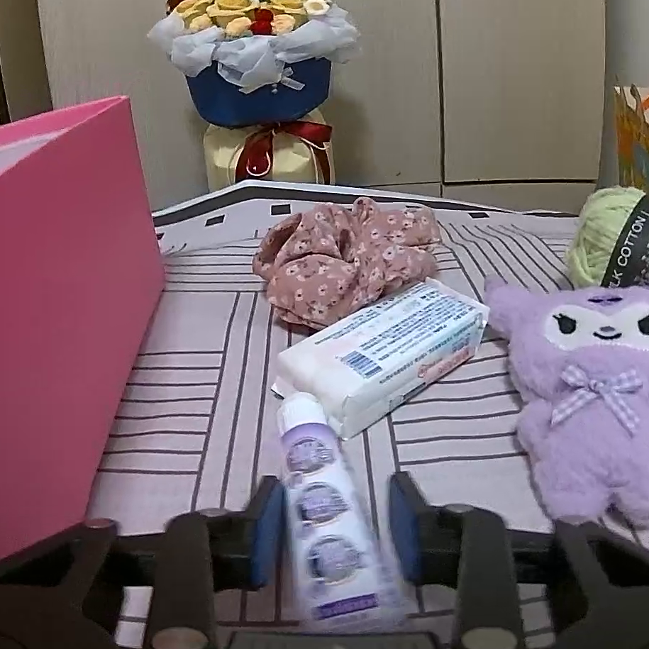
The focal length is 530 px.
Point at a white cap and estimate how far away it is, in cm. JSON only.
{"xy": [303, 408], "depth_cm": 18.8}
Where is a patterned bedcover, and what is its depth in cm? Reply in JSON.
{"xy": [192, 440], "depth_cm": 20.2}
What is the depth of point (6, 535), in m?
0.11
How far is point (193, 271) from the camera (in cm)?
32.2
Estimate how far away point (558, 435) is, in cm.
16.5
